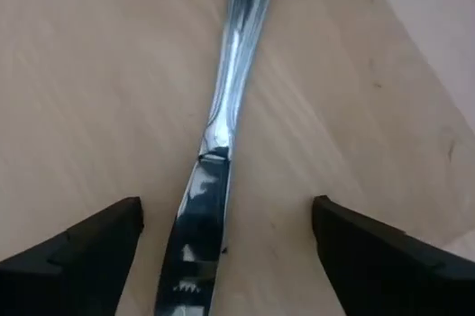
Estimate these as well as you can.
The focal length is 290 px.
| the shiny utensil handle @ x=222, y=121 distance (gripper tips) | 3 centimetres. |
